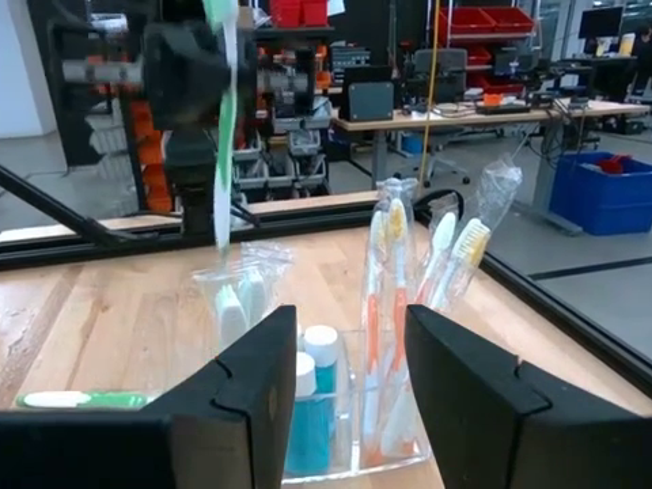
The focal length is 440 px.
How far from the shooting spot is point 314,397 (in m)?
0.280

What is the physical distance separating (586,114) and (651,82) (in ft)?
6.565

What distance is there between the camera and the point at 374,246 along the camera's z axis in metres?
0.346

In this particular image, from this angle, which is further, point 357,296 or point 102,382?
point 357,296

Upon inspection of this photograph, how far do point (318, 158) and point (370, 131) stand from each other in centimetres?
32.7

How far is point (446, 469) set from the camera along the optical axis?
0.084 meters

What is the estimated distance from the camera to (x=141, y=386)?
396mm

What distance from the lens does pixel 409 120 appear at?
236.0 cm

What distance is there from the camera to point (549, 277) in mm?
2337

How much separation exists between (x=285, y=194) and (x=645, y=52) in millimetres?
3698

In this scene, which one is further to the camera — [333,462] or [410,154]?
[410,154]

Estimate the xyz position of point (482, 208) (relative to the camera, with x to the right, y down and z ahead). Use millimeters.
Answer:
(105, -24, 298)

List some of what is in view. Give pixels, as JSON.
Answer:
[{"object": "clear plastic cup", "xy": [337, 398]}]

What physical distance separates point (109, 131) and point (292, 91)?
2591 mm

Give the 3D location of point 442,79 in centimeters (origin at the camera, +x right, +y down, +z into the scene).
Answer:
(81.9, -116.8, 314.1)

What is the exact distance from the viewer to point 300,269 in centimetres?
60.7

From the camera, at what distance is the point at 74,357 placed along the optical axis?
17.08 inches

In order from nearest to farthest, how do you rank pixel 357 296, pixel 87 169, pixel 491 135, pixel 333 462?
1. pixel 333 462
2. pixel 357 296
3. pixel 87 169
4. pixel 491 135
